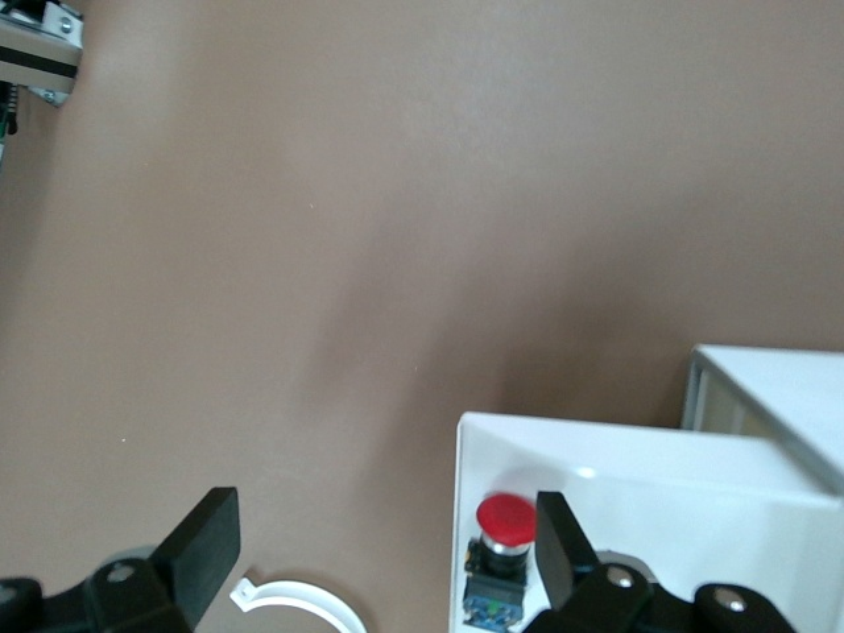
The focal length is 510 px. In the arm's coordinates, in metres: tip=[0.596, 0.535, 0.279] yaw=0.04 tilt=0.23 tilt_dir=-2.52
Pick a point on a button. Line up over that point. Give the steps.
Button: pixel (503, 549)
Where the gripper would land: (473, 309)
Gap right in the picture ≈ 0.034 m
Gap up in the picture ≈ -0.102 m
Picture right, in the arm's axes = (cos(yaw), sin(yaw)) = (cos(0.04), sin(0.04)) = (0.999, 0.040)
Picture up, in the arm's axes = (-sin(yaw), cos(yaw)) = (-0.040, 0.999)
Move = gap right × picture right + gap up × picture up = 0.034 × (0.999, 0.040) + (-0.102) × (-0.040, 0.999) = (0.038, -0.101) m
Target = tip + move = (0.596, 0.535) + (0.038, -0.101) = (0.634, 0.434) m
Distance to move = √(0.038² + (-0.101)²) = 0.108 m
Lined up to begin with (within 0.02 m)? 0.108 ≥ 0.02, so no
